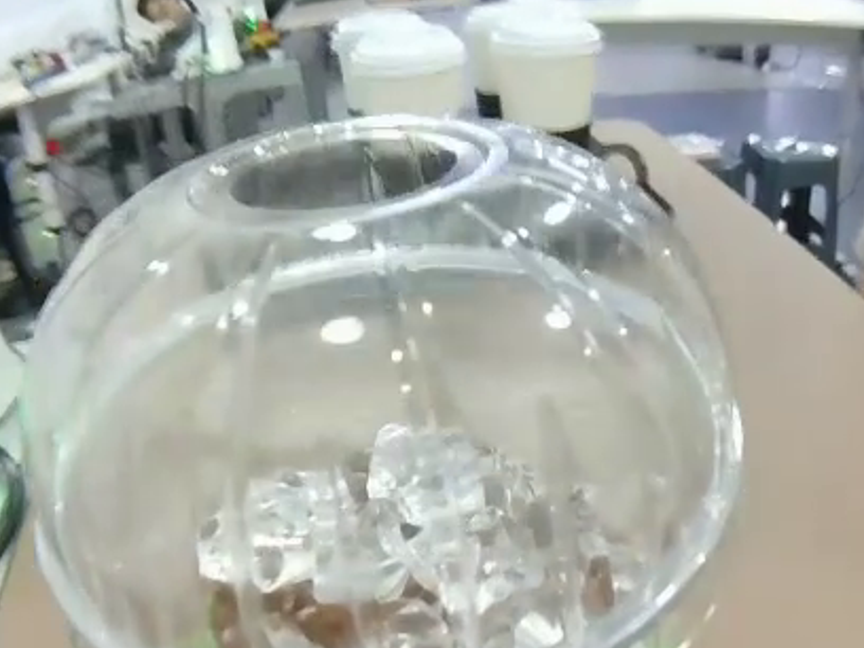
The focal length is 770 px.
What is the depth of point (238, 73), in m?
2.046
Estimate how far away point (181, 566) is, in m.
0.078
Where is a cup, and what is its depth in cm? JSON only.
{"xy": [547, 54], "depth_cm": 56.8}
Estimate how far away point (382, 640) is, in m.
0.076
